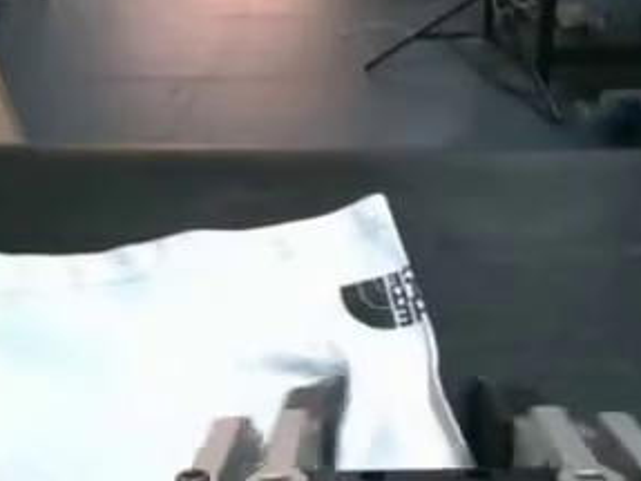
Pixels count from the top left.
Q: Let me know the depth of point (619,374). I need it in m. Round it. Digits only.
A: 0.21
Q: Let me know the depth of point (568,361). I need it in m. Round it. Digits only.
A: 0.22
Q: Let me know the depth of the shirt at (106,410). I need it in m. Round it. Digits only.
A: 0.26
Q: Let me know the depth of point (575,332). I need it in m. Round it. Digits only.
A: 0.22
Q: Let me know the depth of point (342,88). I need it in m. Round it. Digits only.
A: 2.01
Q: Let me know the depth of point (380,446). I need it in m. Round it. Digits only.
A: 0.22
